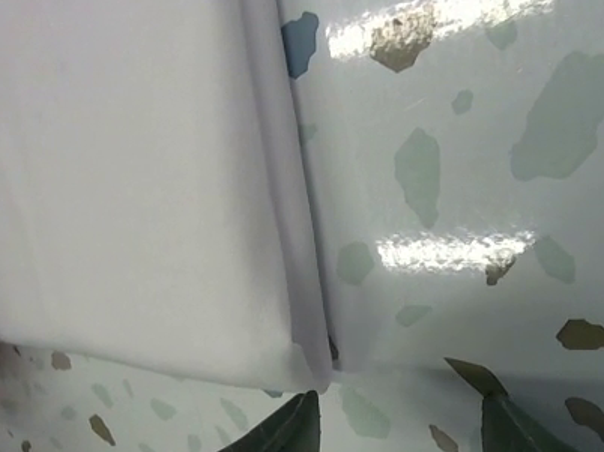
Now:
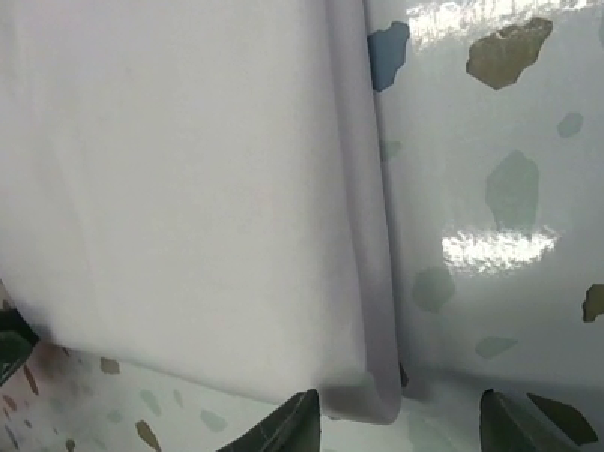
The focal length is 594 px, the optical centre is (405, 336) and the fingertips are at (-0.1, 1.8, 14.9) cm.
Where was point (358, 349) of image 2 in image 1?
[284, 321]
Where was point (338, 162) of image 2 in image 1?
[260, 146]
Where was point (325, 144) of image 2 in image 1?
[247, 129]
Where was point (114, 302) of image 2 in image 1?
[61, 295]
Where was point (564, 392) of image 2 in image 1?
[475, 354]
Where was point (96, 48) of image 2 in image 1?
[31, 44]
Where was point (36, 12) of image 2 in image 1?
out of view
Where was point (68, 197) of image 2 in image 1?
[11, 193]
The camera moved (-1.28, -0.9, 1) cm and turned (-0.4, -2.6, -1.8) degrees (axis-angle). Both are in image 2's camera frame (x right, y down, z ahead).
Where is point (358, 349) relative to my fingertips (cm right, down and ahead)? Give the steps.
Same point in image 1: (284, 321)
Lens distortion: small
Without the rotation = (284, 321) rotated by (0.4, 2.6, 1.8) degrees = (312, 314)
Shift in x = 312 - 358 = -46 px
Pixels from centre = 312 - 405 = -93 px
Depth = (focal length * move right - pixels from centre * move ahead) / shift = (594 * (-1.28) - (-93) * 1) / (-46) = (-760.32 - (-93)) / (-46) = -667.32 / (-46) = 14.5 cm
Right of the camera = (x - centre x) * depth / focal length = (358 - 405) * 14.5 / 594 = -1.1 cm
Down from the camera = (y - centre y) * depth / focal length = (349 - 336) * 14.5 / 594 = 0.3 cm
Offset = (right, down, depth) - fingertips = (-1.1, 0.3, 14.5) - (-0.1, 1.8, 14.9) = (-1.0, -1.5, -0.4) cm
Would the fingertips close on that exact spot? maybe
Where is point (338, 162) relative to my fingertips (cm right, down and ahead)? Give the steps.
Same point in image 1: (260, 146)
Lens distortion: small
Without the rotation = (260, 146) rotated by (0.4, 2.6, 1.8) degrees = (294, 139)
Shift in x = 294 - 338 = -44 px
Pixels from centre = 294 - 405 = -111 px
Depth = (focal length * move right - pixels from centre * move ahead) / shift = (594 * (-1.28) - (-111) * 1) / (-44) = (-760.32 - (-111)) / (-44) = -649.32 / (-44) = 14.8 cm
Right of the camera = (x - centre x) * depth / focal length = (338 - 405) * 14.8 / 594 = -1.7 cm
Down from the camera = (y - centre y) * depth / focal length = (162 - 336) * 14.8 / 594 = -4.3 cm
Offset = (right, down, depth) - fingertips = (-1.7, -4.3, 14.8) - (-0.1, 1.8, 14.9) = (-1.6, -6.1, -0.1) cm
Would the fingertips close on that exact spot? no
